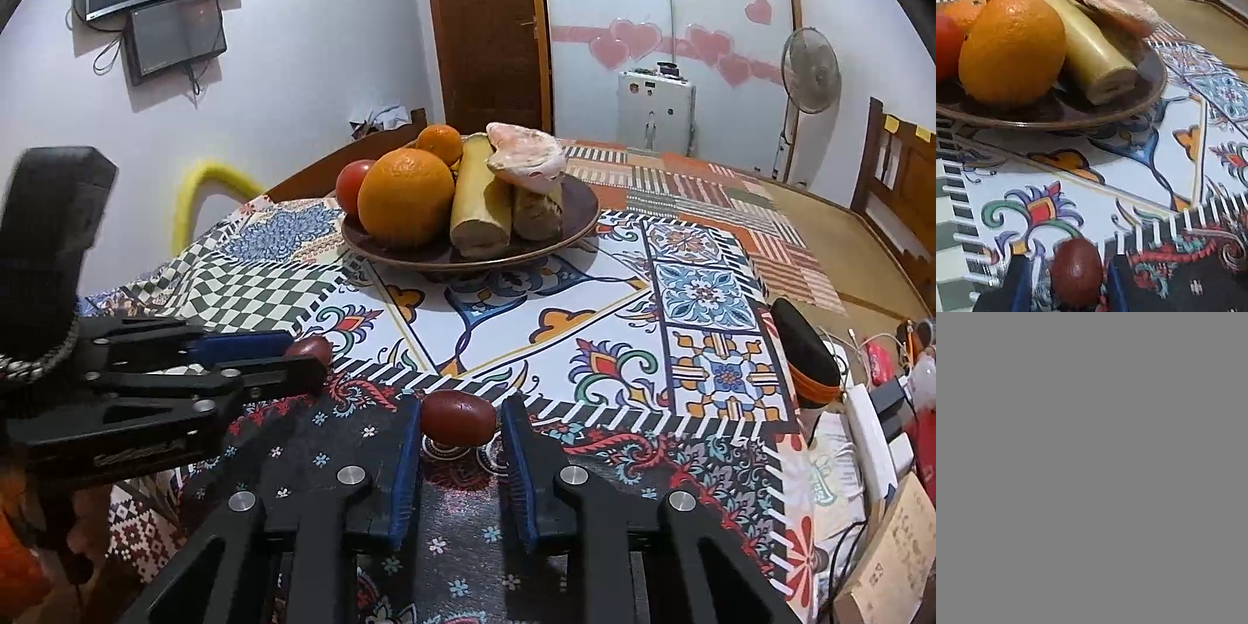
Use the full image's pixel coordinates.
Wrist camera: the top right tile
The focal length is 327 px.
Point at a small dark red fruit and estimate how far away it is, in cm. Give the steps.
Position in the image: (1076, 273)
Edge pixels: (1069, 308), (1083, 237)
Size in the image = √((1083 − 1069)² + (308 − 237)²) = 72 px
True size ≈ 2.8 cm
Distance = focal length × true size / size in the image = 327 × 2.8 / 72 = 12.7 cm
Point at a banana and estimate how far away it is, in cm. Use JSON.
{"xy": [1092, 52], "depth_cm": 18.1}
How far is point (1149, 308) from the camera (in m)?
0.088
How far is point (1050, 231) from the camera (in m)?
0.147
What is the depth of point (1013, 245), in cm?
14.0
